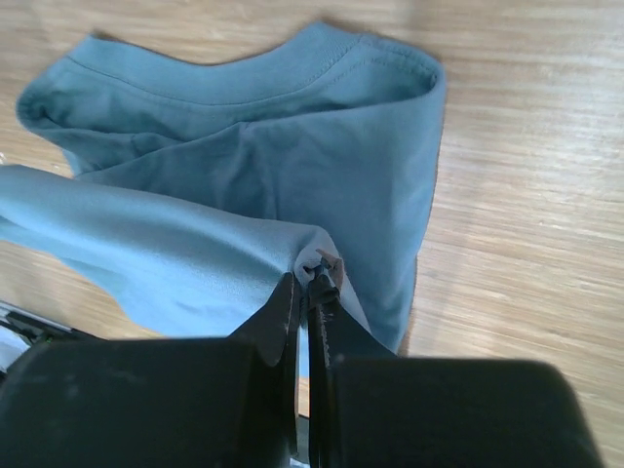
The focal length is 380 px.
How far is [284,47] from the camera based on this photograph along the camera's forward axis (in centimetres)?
18.6

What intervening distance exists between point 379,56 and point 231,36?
0.079m

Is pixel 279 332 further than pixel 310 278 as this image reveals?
No

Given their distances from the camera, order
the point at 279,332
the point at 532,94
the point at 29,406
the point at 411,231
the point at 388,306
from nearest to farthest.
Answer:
the point at 29,406, the point at 279,332, the point at 532,94, the point at 411,231, the point at 388,306

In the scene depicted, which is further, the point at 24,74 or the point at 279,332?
the point at 24,74

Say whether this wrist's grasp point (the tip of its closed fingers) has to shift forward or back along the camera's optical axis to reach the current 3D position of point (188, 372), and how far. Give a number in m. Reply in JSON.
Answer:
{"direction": "back", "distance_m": 0.117}

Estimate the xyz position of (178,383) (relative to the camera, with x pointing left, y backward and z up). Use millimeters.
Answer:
(11, -32, -13)

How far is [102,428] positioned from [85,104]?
0.281m

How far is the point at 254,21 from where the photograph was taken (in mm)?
187

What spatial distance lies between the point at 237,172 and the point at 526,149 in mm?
154

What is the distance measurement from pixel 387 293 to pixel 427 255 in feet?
0.111

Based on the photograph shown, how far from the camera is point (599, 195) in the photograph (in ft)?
0.575

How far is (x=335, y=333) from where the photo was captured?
3.33 inches

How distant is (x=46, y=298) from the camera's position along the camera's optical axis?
488mm

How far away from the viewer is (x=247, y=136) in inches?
8.45

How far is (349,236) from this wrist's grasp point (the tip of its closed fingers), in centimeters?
7.9

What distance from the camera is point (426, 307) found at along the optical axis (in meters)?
0.256

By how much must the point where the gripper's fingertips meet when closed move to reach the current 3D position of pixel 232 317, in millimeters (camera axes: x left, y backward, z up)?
(40, -51, -26)

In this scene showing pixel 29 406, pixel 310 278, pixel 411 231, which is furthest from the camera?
pixel 411 231

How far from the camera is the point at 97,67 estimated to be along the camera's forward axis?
233mm

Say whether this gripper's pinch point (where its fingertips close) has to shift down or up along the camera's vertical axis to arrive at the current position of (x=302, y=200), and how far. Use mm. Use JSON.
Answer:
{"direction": "up", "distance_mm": 37}

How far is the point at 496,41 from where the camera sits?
0.156 m

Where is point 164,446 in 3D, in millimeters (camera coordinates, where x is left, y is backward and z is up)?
(11, -29, -16)

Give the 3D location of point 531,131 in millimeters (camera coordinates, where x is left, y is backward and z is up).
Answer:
(-98, -170, 46)

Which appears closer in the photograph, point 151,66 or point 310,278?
point 310,278
